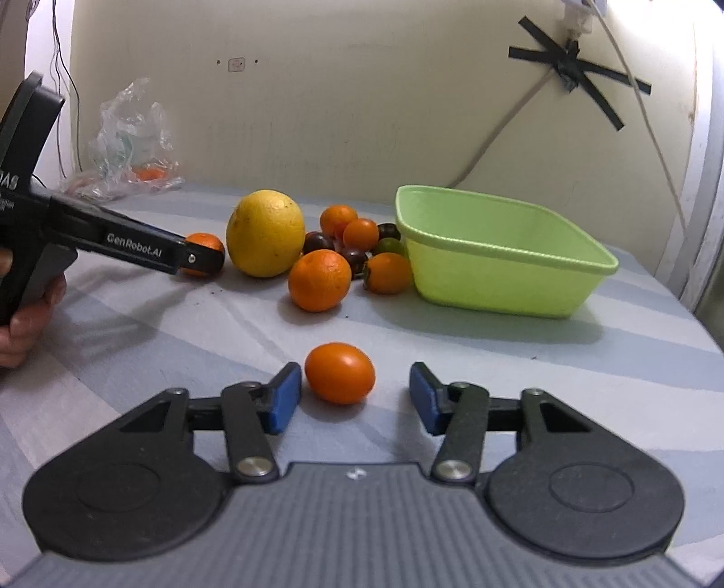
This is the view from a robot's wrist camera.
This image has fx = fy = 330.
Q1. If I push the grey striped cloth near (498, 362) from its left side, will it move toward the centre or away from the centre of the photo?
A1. away from the centre

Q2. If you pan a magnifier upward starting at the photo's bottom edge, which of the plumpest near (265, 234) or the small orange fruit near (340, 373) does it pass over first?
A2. the small orange fruit

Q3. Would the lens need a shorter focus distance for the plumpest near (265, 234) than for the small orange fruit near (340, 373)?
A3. no

